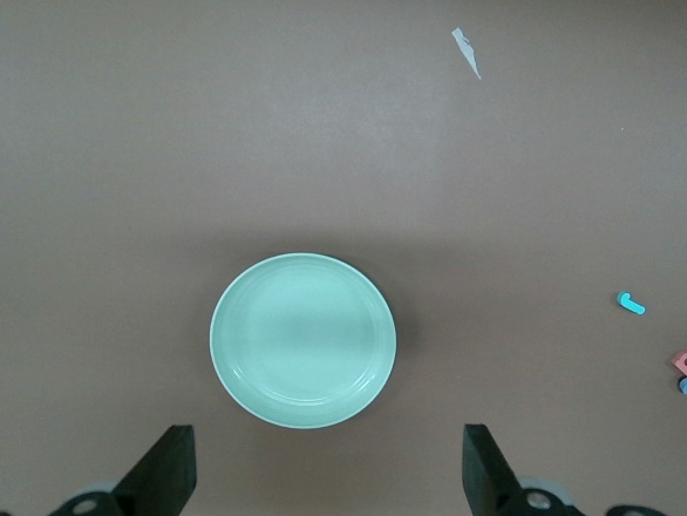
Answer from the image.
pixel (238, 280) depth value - 47.3 cm.
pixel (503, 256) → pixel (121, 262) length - 41.6 cm.
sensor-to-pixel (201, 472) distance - 54.5 cm.
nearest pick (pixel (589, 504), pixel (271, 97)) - Pixel (271, 97).
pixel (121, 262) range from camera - 49.9 cm.
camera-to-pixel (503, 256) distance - 49.0 cm.
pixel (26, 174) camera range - 48.3 cm.
